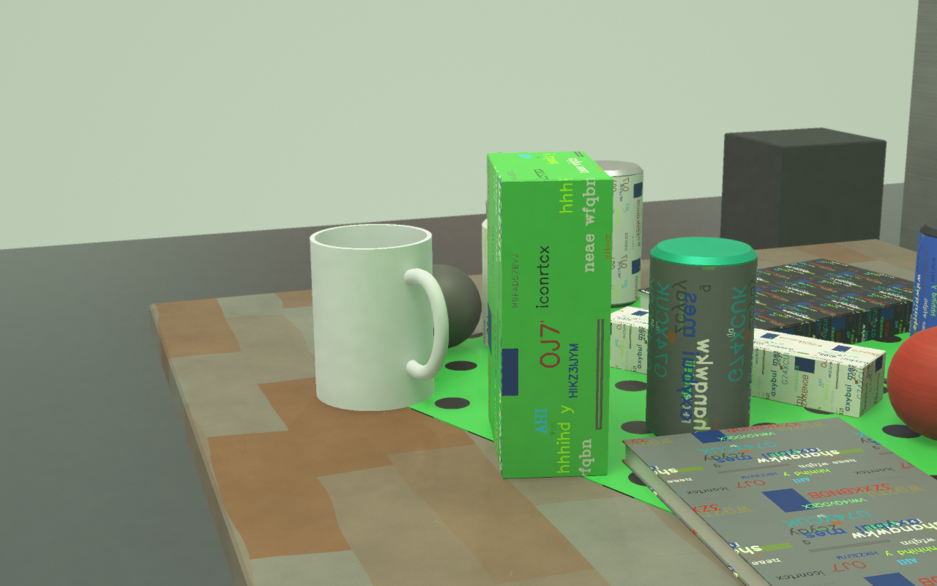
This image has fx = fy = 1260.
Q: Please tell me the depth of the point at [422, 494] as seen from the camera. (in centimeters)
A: 72.4 centimeters
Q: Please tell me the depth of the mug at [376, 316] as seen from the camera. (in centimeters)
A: 84.1 centimeters
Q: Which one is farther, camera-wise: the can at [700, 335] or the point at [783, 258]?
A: the point at [783, 258]
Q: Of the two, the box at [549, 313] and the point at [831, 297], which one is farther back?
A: the point at [831, 297]
